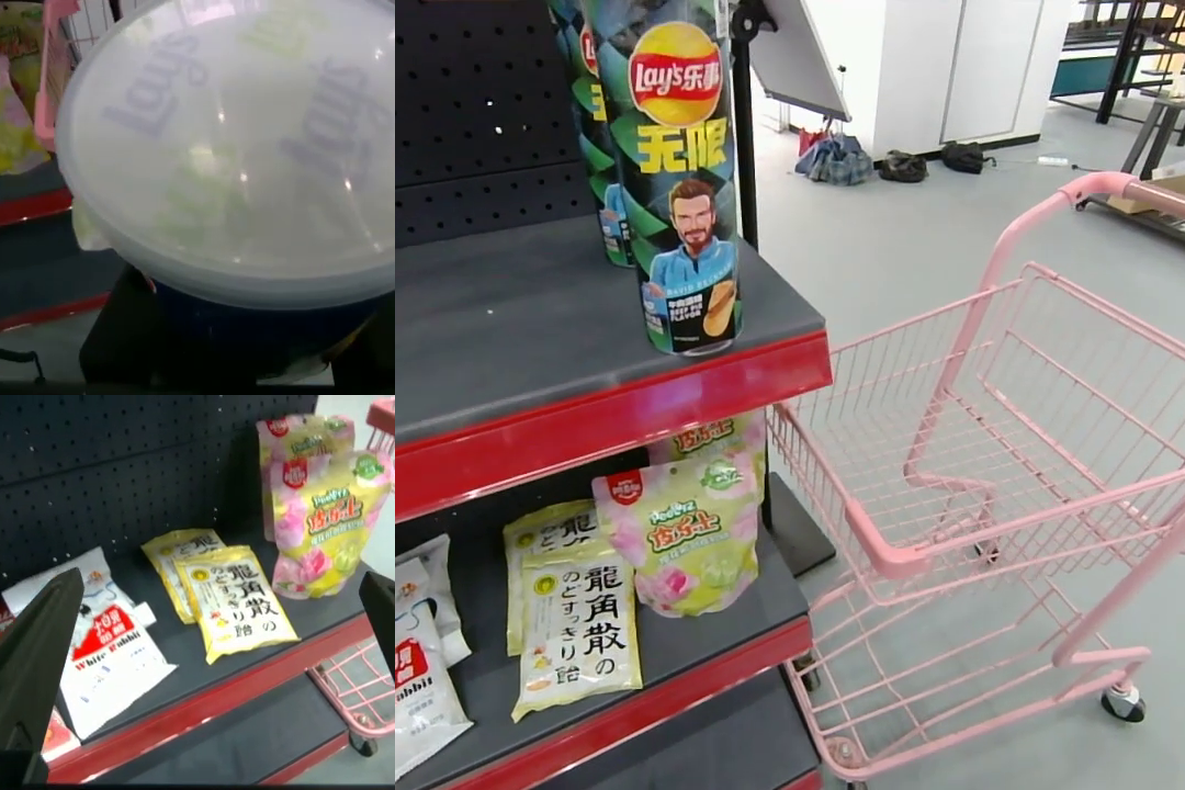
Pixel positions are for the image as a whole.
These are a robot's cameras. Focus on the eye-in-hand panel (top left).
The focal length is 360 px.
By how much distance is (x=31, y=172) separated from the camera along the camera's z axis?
668 mm

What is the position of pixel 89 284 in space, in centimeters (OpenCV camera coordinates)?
(-28.4, 23.1, 97.8)

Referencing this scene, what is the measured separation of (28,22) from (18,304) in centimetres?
68.7

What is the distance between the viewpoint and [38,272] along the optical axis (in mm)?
997

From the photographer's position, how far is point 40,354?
3.275 ft

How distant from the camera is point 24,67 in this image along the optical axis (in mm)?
667

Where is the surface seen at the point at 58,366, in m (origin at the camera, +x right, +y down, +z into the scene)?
(-0.366, 0.450, 0.983)

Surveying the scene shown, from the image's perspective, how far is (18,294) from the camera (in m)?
0.97

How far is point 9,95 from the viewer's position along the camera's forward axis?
0.56 m

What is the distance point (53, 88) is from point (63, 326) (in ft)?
2.50

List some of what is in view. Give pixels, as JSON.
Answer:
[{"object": "chip can", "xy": [276, 142]}]

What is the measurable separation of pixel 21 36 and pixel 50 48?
16.6cm

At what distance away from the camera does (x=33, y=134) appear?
2.070 ft

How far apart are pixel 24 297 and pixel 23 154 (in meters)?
0.49

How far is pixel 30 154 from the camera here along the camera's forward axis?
0.65 metres
